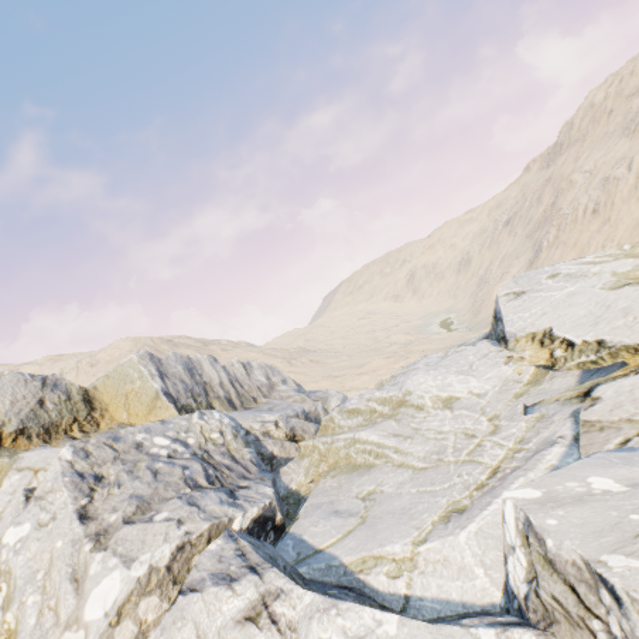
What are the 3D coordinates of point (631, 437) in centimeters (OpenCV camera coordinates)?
(509, 197, 776)

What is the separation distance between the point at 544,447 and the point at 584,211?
71.8 metres

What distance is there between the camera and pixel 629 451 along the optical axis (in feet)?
19.4

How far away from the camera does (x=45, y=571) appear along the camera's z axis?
25.7 ft

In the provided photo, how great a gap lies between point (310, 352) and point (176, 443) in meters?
65.9

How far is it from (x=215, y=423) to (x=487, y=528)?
31.8 feet

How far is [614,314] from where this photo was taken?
1046 centimetres

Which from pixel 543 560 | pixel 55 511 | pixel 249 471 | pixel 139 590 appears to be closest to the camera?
pixel 543 560

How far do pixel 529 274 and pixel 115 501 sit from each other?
1311 centimetres

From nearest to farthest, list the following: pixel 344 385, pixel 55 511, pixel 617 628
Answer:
pixel 617 628 → pixel 55 511 → pixel 344 385

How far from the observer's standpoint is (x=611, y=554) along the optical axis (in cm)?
424

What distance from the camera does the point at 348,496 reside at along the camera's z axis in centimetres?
1106

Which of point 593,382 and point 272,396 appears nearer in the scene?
point 593,382

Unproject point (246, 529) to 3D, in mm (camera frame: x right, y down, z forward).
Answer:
(-1626, 4639, 9782)

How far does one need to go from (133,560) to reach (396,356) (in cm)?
5074

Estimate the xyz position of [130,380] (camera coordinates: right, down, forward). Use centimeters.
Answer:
(-838, 277, 1944)

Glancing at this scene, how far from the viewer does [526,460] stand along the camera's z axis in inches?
330

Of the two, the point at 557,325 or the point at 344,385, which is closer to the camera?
the point at 557,325

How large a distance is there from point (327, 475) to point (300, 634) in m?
8.60

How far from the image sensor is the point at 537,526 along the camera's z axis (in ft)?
15.9

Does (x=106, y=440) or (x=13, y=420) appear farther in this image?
(x=13, y=420)

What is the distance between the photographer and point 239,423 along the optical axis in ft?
52.9

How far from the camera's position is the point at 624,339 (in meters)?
9.65
